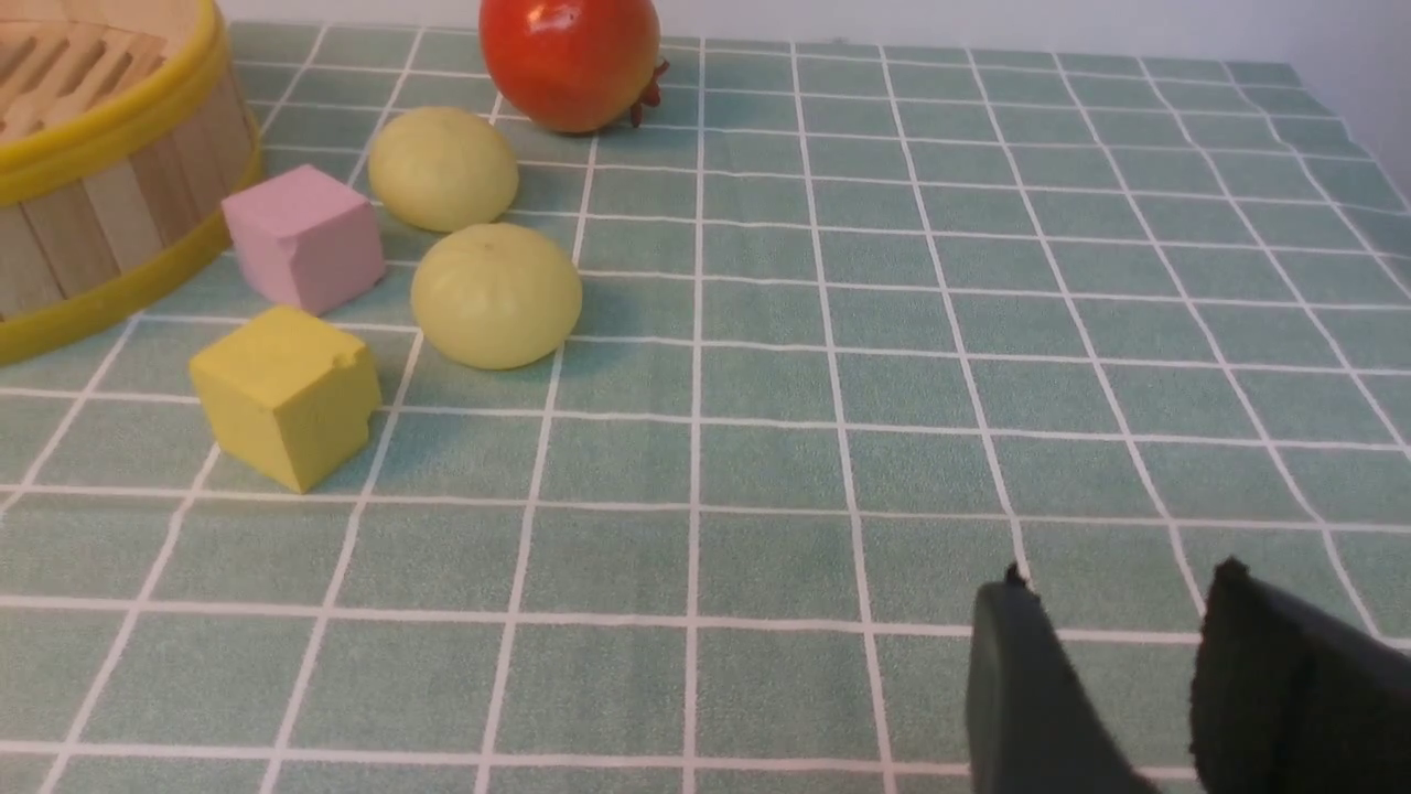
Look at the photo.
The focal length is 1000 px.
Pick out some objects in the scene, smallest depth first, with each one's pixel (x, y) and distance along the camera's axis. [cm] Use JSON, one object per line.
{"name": "yellow cube", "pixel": [292, 396], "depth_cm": 27.9}
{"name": "yellow potato", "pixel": [502, 296], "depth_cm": 32.4}
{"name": "round wooden basket", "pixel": [126, 126], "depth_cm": 32.9}
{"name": "pink cube", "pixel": [302, 237], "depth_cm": 33.7}
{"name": "yellow potato", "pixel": [433, 169], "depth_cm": 38.2}
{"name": "red tomato", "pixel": [573, 66], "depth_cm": 41.7}

